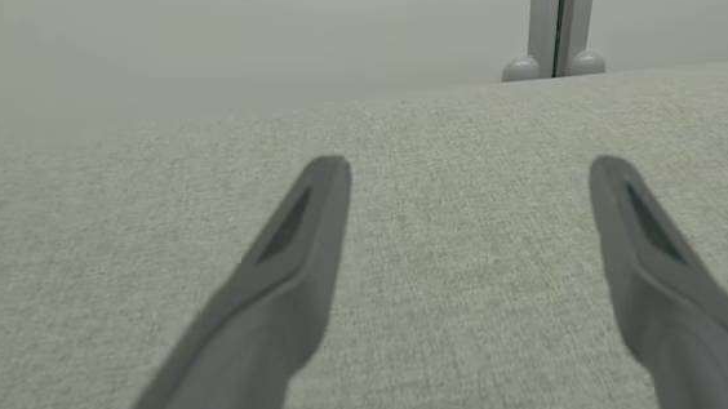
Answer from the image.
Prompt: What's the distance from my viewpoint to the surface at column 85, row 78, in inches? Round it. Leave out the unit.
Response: 24

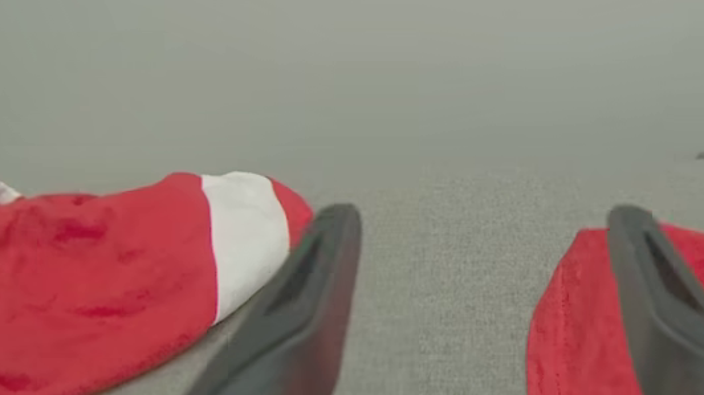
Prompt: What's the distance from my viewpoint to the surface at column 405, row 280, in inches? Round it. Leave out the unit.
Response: 13

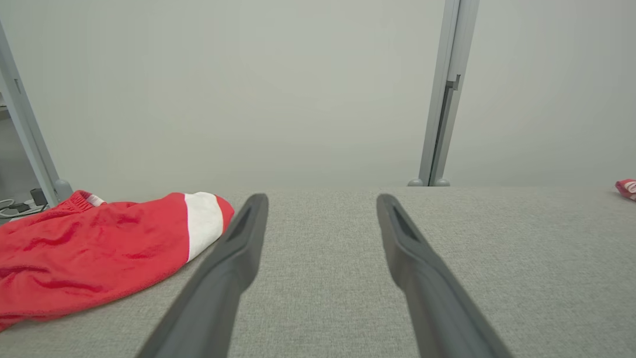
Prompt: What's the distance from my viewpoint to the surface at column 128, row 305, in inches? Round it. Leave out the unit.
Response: 10

